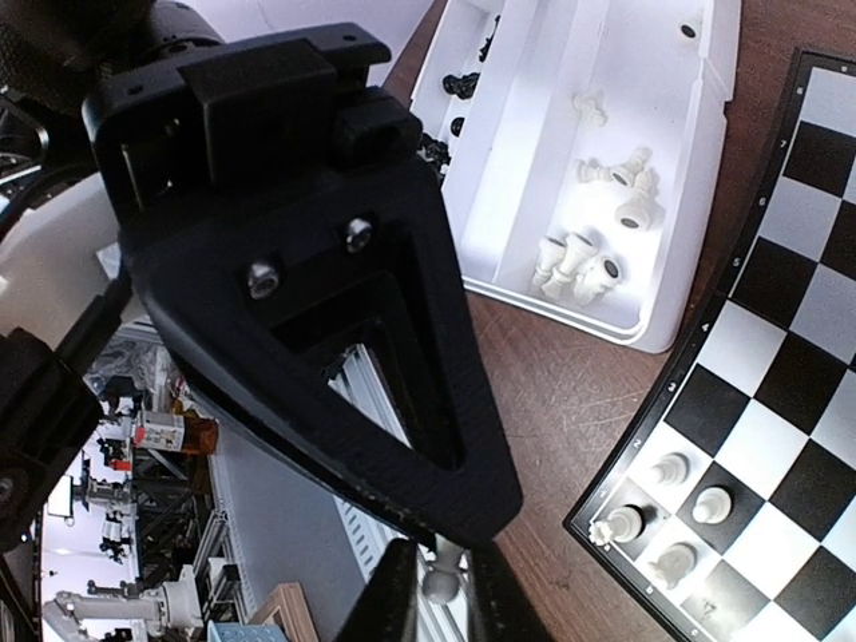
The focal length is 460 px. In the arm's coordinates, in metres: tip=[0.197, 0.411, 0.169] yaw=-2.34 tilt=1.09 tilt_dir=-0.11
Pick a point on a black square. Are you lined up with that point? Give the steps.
Black square: at (709, 407)
Where the gripper would land if it went straight down: (672, 504)
Error right in the picture ~ 0.023 m
Error up in the picture ~ 0.041 m
Picture right, in the arm's axes = (cos(yaw), sin(yaw)) = (cos(-2.34), sin(-2.34)) = (-0.696, -0.718)
Picture up, in the arm's axes = (-sin(yaw), cos(yaw)) = (0.718, -0.696)
Move = error right * picture right + error up * picture up = 0.023 * (-0.696, -0.718) + 0.041 * (0.718, -0.696) = (0.013, -0.045) m
New position = tip + move = (0.197, 0.411) + (0.013, -0.045) = (0.210, 0.366) m
Distance to move = sqrt(0.013**2 + (-0.045)**2) = 0.047 m
Lined up (within 0.02 m)? 0.047 >= 0.02, so no
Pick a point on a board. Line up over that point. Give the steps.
Board: at (753, 400)
Where the gripper would land if it went straight down: (672, 504)
Error right in the picture ~ 0.044 m
Error up in the picture ~ 0.040 m
Picture right, in the arm's axes = (cos(yaw), sin(yaw)) = (cos(-2.34), sin(-2.34)) = (-0.696, -0.718)
Picture up, in the arm's axes = (-sin(yaw), cos(yaw)) = (0.718, -0.696)
Move = error right * picture right + error up * picture up = 0.044 * (-0.696, -0.718) + 0.040 * (0.718, -0.696) = (-0.002, -0.059) m
New position = tip + move = (0.197, 0.411) + (-0.002, -0.059) = (0.195, 0.352) m
Distance to move = sqrt((-0.002)**2 + (-0.059)**2) = 0.059 m
Already lined up (within 0.02 m)? 0.059 >= 0.02, so no
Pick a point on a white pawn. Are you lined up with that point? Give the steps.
White pawn: at (712, 508)
Where the gripper would land if it went straight down: (672, 504)
Error right in the picture ~ 0.021 m
Error up in the picture ~ -0.003 m
Picture right, in the arm's axes = (cos(yaw), sin(yaw)) = (cos(-2.34), sin(-2.34)) = (-0.696, -0.718)
Picture up, in the arm's axes = (-sin(yaw), cos(yaw)) = (0.718, -0.696)
Move = error right * picture right + error up * picture up = 0.021 * (-0.696, -0.718) + (-0.003) * (0.718, -0.696) = (-0.017, -0.013) m
New position = tip + move = (0.197, 0.411) + (-0.017, -0.013) = (0.180, 0.398) m
Distance to move = sqrt((-0.017)**2 + (-0.013)**2) = 0.021 m
Lined up (within 0.02 m)? 0.021 >= 0.02, so no
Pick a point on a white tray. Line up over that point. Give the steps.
White tray: at (622, 47)
Where the gripper would land if it went straight down: (672, 504)
Error right in the picture ~ 0.032 m, after correcting for the viewing angle (in raw pixels, the point is left of the landing spot)
Error up in the picture ~ 0.276 m
Picture right, in the arm's axes = (cos(yaw), sin(yaw)) = (cos(-2.34), sin(-2.34)) = (-0.696, -0.718)
Picture up, in the arm's axes = (-sin(yaw), cos(yaw)) = (0.718, -0.696)
Move = error right * picture right + error up * picture up = 0.032 * (-0.696, -0.718) + 0.276 * (0.718, -0.696) = (0.176, -0.215) m
New position = tip + move = (0.197, 0.411) + (0.176, -0.215) = (0.373, 0.196) m
Distance to move = sqrt(0.176**2 + (-0.215)**2) = 0.278 m
Already lined up (within 0.02 m)? 0.278 >= 0.02, so no
